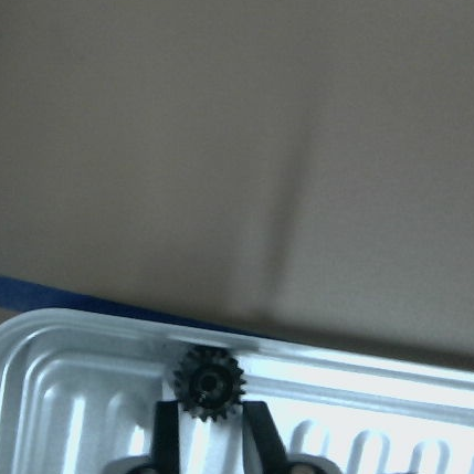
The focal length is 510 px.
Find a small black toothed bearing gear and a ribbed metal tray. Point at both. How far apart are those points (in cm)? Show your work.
Small black toothed bearing gear: at (208, 376), depth ~ 15.8 cm
Ribbed metal tray: at (61, 387), depth ~ 16.3 cm
Offset across the image ~ 4.6 cm
Depth offset = 16.3 - 15.8 = 0.5 cm
Distance = sqrt(offset across the image**2 + depth offset**2) = sqrt(4.6**2 + 0.5**2) = 4.6 cm
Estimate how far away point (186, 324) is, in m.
0.17
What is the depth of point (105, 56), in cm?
15.5
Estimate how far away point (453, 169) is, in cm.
16.2
